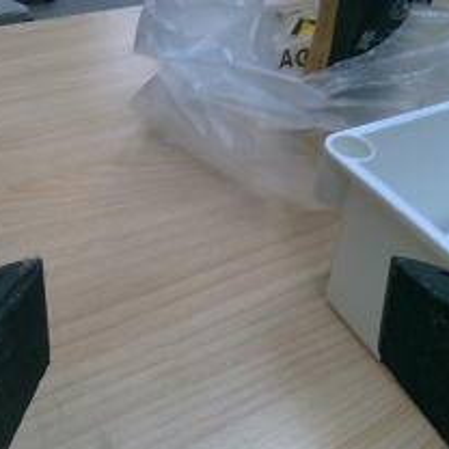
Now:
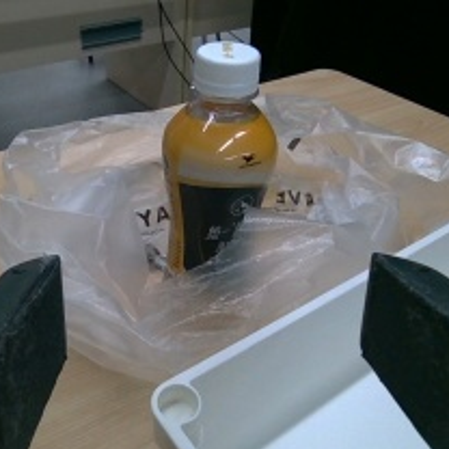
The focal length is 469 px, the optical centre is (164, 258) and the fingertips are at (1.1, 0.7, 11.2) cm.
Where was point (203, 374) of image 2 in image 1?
[376, 131]
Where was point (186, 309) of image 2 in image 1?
[351, 81]
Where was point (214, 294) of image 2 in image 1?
[377, 72]
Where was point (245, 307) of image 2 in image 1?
[413, 83]
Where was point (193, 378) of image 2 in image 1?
[365, 133]
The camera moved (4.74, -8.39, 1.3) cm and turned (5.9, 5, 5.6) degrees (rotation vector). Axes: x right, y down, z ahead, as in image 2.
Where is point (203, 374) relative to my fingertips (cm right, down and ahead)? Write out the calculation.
In image 1: (376, 131)
Lens distortion: small
With the camera's turn undone = (376, 131) rotated by (-5.9, -5, -5.6) degrees = (314, 168)
Shift in y = 168 - 374 = -206 px
Pixels from centre = 168 - 258 = -90 px
Depth = (focal length · move down - pixels from centre · move ahead) / shift = (469 · (-8.39) - (-90) · 1.3) / (-206) = (-3934.91 - (-117)) / (-206) = -3817.91 / (-206) = 18.5 cm
Right of the camera = (x - centre x) · depth / focal length = (203 - 164) · 18.5 / 469 = 1.5 cm
Down from the camera = (y - centre y) · depth / focal length = (374 - 258) · 18.5 / 469 = 4.6 cm
From the fingertips = (right, down, depth) - fingertips = (1.5, 4.6, 18.5) - (1.1, 0.7, 11.2) = (0.4, 3.9, 7.3) cm
Between the fingers? no
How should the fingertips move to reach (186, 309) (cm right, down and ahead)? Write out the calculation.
In image 1: (351, 81)
Lens distortion: small
With the camera's turn undone = (351, 81) rotated by (-5.9, -5, -5.6) degrees = (285, 124)
Shift in y = 124 - 309 = -185 px
Pixels from centre = 124 - 258 = -134 px
Depth = (focal length · move down - pixels from centre · move ahead) / shift = (469 · (-8.39) - (-134) · 1.3) / (-185) = (-3934.91 - (-174.2)) / (-185) = -3760.71 / (-185) = 20.3 cm
Right of the camera = (x - centre x) · depth / focal length = (186 - 164) · 20.3 / 469 = 1.0 cm
Down from the camera = (y - centre y) · depth / focal length = (309 - 258) · 20.3 / 469 = 2.2 cm
From the fingertips = (right, down, depth) - fingertips = (1.0, 2.2, 20.3) - (1.1, 0.7, 11.2) = (-0.1, 1.5, 9.1) cm
Between the fingers? no
